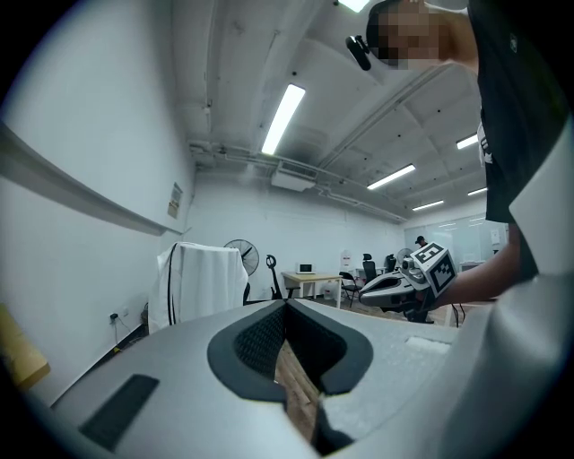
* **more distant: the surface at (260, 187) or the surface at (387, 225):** The surface at (387, 225)
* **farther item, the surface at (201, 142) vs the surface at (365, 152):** The surface at (365, 152)
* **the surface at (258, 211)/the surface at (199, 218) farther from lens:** The surface at (258, 211)
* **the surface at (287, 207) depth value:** 3.45 m
